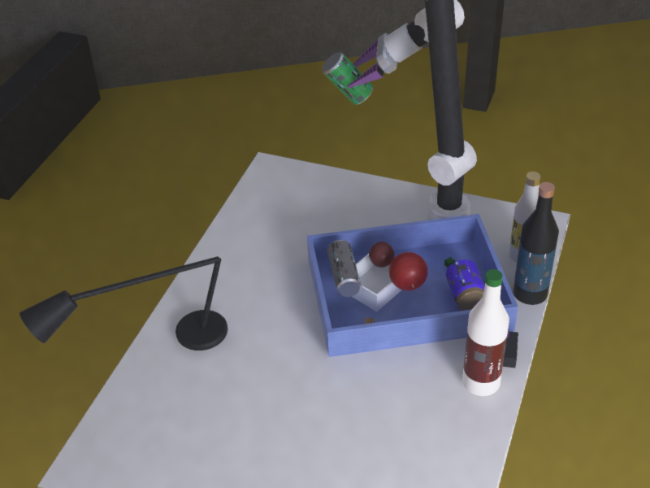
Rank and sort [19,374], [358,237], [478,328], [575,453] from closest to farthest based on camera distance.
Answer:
[478,328] → [358,237] → [575,453] → [19,374]

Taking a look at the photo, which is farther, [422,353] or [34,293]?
[34,293]

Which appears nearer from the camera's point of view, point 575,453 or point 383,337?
point 383,337

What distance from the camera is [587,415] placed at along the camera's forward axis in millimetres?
3072

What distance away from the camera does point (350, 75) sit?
2334 mm

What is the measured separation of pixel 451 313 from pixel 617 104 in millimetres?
2600

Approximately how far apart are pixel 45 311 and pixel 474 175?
8.015 ft

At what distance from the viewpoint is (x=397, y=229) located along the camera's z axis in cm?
223.6

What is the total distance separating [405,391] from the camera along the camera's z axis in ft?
6.483

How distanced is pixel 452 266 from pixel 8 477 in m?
1.621

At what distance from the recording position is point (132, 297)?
351.2cm

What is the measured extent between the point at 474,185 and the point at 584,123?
2.155 ft

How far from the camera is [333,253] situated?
2138 mm

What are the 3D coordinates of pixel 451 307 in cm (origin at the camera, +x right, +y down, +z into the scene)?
(27.6, 13.7, 214.0)

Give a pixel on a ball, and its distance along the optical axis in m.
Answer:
(381, 254), 2.140 m

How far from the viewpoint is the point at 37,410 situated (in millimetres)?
3149

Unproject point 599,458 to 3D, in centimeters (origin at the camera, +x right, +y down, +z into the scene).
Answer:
(82.5, 64.4, 295.3)

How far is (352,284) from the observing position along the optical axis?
2.072 meters

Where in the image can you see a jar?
(465, 284)
